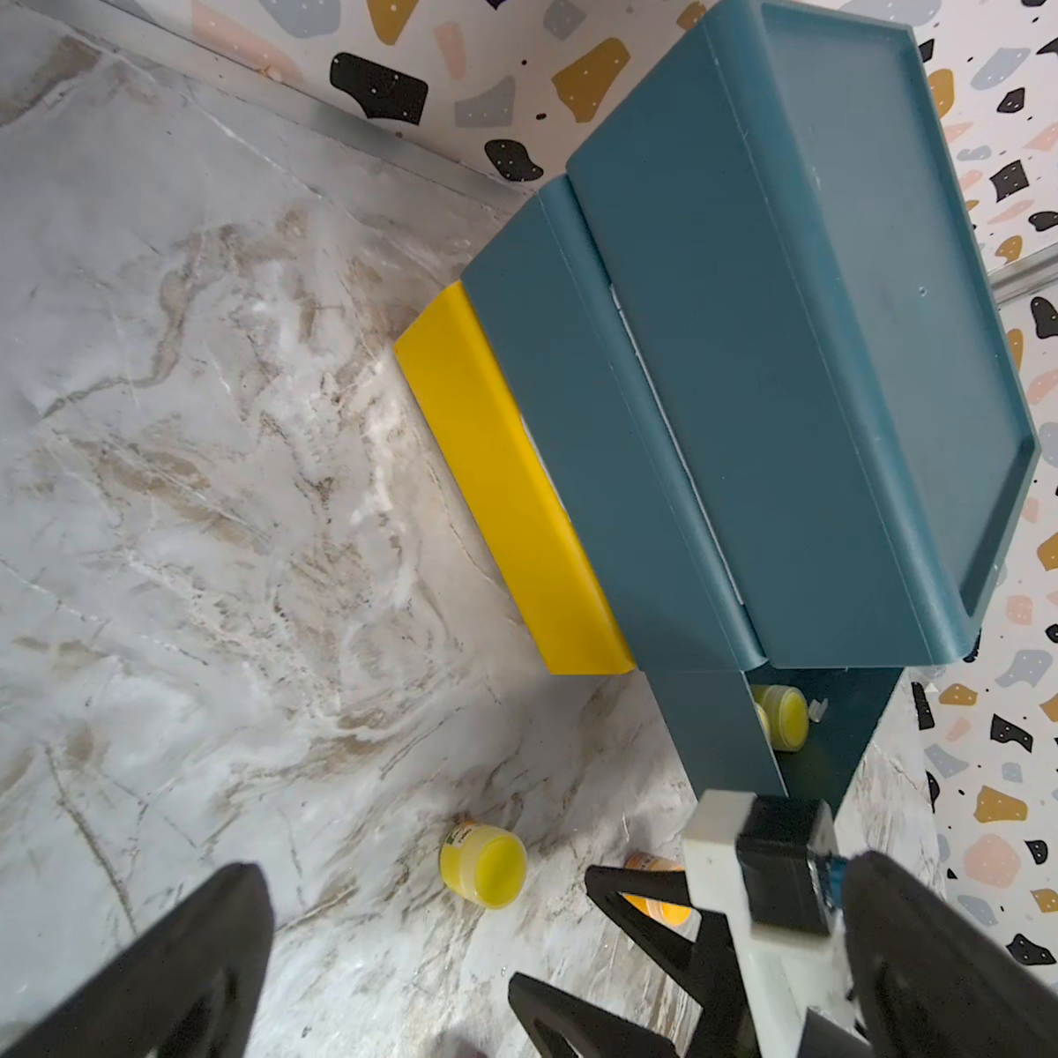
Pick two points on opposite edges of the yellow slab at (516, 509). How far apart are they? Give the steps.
Actual size ≈ 19.8 cm
Endpoints: (424, 311), (593, 674)
Apparent size = √((593 - 424)² + (674 - 311)²) = 400 px
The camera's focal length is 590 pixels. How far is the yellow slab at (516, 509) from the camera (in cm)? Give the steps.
Depth = focal length · actual size / apparent size = 590 · 19.8 / 400 = 29.2 cm
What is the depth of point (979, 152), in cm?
46.7
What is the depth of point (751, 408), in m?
0.207
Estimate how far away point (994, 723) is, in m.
0.687
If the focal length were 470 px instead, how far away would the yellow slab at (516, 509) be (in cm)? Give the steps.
Depth = focal length · actual size / apparent size = 470 · 19.8 / 400 = 23.3 cm
